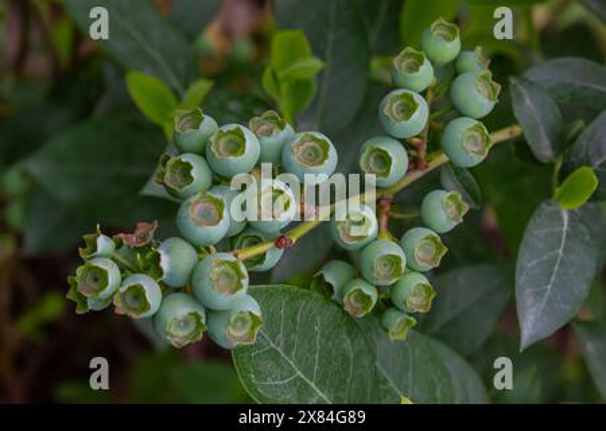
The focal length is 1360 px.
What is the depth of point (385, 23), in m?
0.36
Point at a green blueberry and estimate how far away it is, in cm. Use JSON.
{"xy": [220, 280], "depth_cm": 23.7}
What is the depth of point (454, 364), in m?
0.32
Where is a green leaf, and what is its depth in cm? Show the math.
Pixel: (554, 270)
Edge pixels: (527, 346), (567, 212)
Apparent span = √((567 - 527)² + (346 - 212)²) = 140 px
Real span ≈ 2.9 cm
Distance = focal length · real span / apparent span = 1360 · 2.9 / 140 = 28.2 cm
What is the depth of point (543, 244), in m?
0.29
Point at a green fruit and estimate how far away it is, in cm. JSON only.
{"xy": [179, 319], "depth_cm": 23.8}
